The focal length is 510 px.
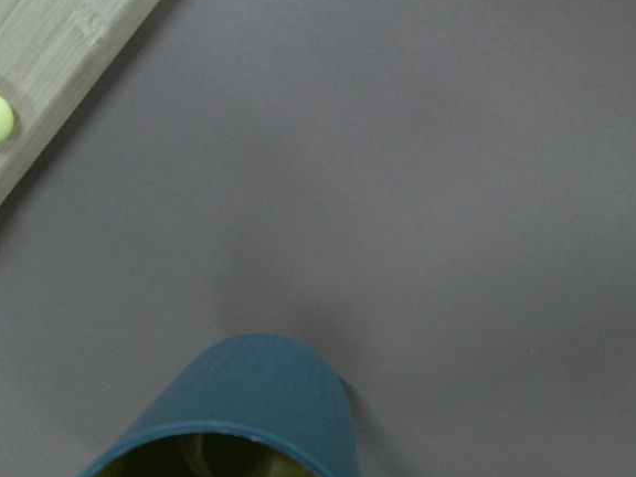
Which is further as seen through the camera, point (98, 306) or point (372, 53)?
point (98, 306)

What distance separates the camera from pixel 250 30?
23.2 cm

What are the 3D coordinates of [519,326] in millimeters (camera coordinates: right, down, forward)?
(91, 40, 232)

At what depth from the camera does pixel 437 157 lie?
229 mm

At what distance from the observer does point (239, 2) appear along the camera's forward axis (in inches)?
9.11

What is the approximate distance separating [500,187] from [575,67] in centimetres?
5.9

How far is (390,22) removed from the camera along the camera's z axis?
0.739ft

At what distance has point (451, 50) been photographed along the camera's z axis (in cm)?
22.3

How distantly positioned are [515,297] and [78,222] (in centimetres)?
21.0

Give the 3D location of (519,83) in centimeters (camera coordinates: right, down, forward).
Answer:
(8.7, -6.7, 22.2)

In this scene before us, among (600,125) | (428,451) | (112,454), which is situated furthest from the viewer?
(428,451)

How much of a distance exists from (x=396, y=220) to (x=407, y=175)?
2.1cm

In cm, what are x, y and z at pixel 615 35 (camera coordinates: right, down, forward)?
(12.6, -8.6, 21.6)

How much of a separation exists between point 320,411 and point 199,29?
17.6 centimetres

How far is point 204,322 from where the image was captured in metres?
0.248

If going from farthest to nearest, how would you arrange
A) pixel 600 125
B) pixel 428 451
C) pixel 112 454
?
1. pixel 428 451
2. pixel 600 125
3. pixel 112 454

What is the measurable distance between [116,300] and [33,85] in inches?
4.16

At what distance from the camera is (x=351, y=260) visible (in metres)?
0.237

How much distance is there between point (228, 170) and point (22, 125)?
94mm

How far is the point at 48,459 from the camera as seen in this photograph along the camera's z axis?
26.4 centimetres

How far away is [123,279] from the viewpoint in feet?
0.820

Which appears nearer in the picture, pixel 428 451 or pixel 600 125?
pixel 600 125

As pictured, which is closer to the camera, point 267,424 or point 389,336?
point 267,424
